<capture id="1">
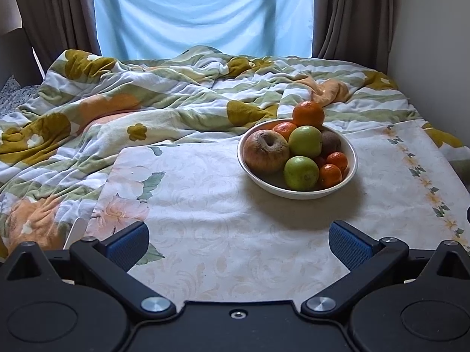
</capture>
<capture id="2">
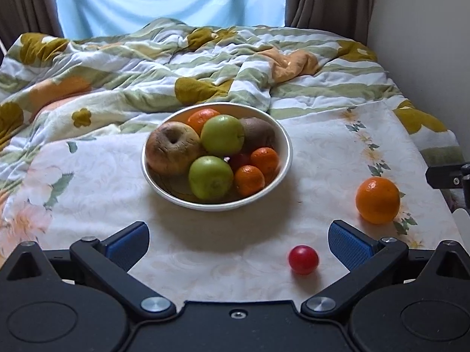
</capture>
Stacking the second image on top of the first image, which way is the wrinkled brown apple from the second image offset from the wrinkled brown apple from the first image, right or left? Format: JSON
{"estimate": "left"}
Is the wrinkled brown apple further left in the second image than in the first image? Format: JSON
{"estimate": "yes"}
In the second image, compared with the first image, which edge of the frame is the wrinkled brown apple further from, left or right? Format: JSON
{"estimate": "right"}
